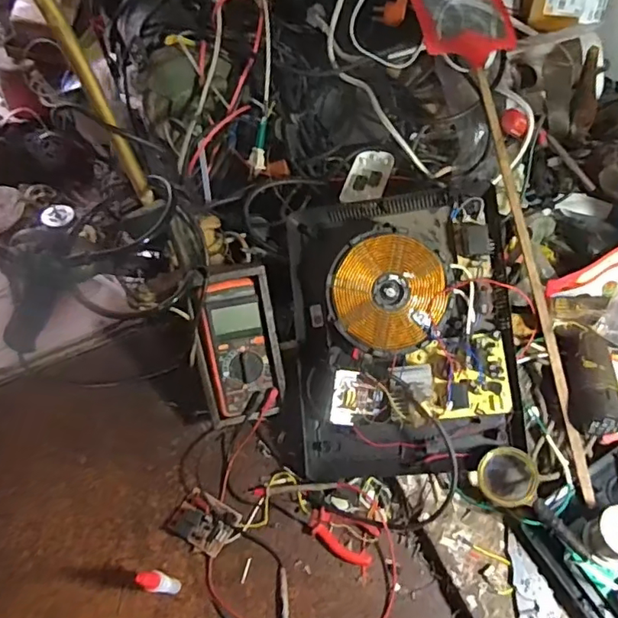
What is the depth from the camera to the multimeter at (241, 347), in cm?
71.9
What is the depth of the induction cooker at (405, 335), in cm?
69.2
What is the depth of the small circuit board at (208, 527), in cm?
68.6
